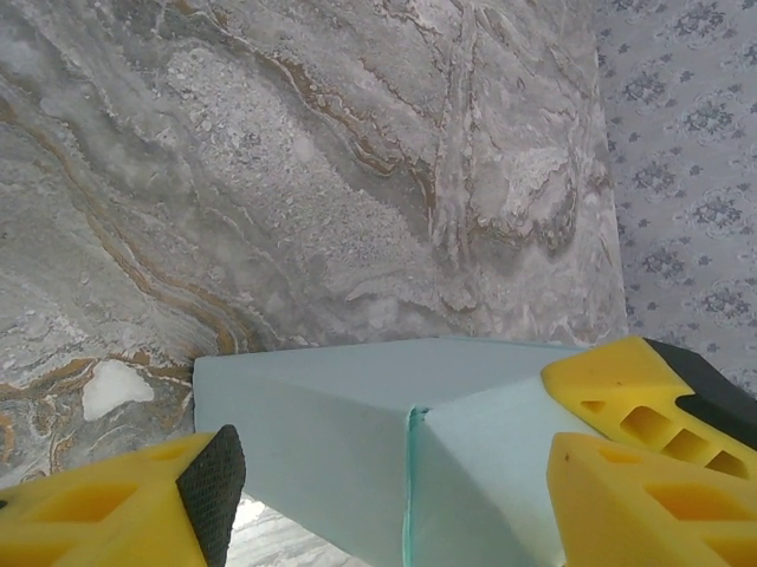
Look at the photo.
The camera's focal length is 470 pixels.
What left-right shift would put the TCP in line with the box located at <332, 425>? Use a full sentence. The TCP must translate sideways to align with the box located at <332, 425>, by 0.6 in to the left.
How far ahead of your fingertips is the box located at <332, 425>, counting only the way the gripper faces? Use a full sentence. Projected onto the approach axis, the distance from the fingertips to the box located at <332, 425> comes to 1.0 in.
